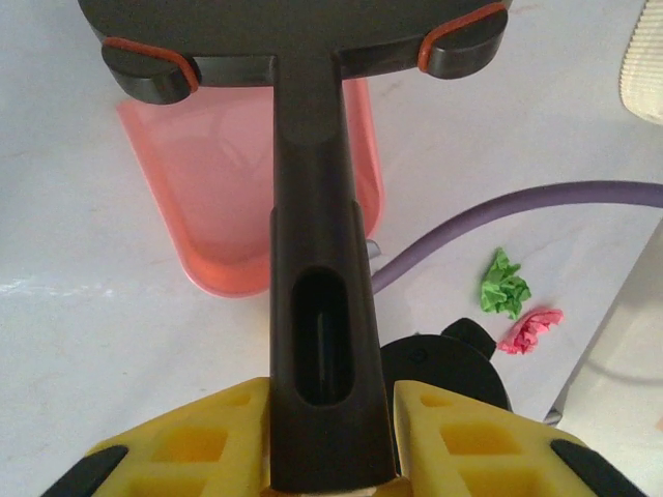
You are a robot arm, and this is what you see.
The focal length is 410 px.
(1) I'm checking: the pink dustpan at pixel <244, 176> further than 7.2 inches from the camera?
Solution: Yes.
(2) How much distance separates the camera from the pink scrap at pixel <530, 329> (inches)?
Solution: About 19.0 inches.
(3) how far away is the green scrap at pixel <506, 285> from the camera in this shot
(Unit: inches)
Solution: About 16.1 inches.
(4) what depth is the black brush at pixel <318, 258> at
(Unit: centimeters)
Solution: About 9.2 centimeters.
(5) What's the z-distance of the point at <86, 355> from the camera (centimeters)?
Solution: About 25.6 centimeters.
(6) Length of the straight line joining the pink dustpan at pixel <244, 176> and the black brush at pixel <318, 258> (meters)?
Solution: About 0.178 meters.
